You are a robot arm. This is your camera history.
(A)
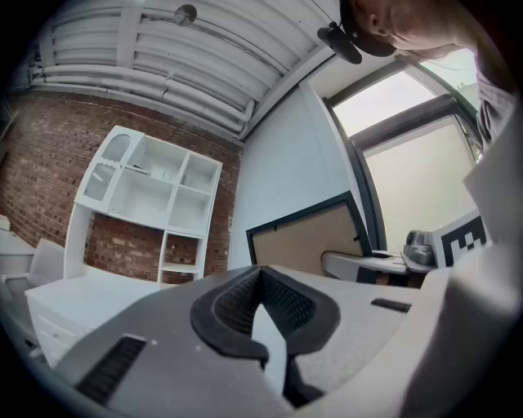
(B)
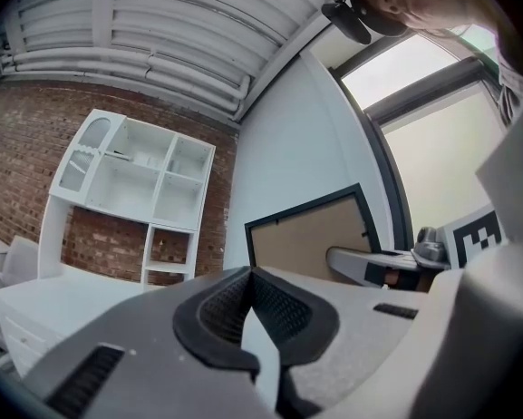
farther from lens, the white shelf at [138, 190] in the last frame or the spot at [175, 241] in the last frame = spot at [175, 241] in the last frame
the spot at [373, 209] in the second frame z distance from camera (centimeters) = 36.6
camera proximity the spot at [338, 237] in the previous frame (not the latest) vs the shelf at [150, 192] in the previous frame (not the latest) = spot at [338, 237] in the previous frame (not the latest)
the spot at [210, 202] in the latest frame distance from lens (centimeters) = 120.1
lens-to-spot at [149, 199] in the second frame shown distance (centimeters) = 81.9
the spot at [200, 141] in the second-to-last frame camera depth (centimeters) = 132.2
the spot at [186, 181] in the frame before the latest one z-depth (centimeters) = 89.3
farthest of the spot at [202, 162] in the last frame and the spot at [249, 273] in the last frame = spot at [202, 162] in the last frame
